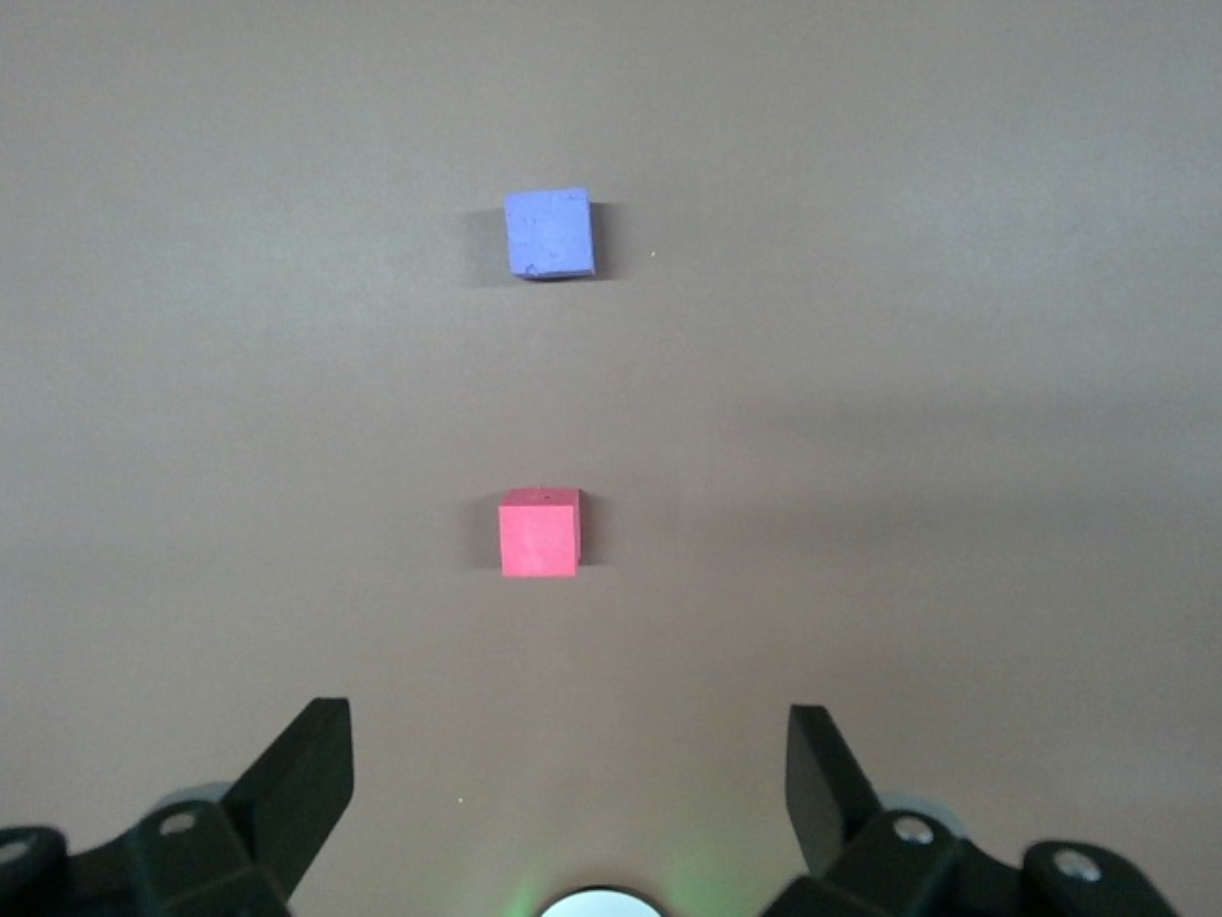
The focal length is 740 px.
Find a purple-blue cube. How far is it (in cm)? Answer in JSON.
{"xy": [548, 228], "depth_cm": 54.3}
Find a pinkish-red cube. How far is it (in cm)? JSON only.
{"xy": [541, 516], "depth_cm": 58.7}
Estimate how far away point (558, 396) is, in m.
0.63
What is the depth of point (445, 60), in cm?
57.7
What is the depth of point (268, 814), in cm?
11.6
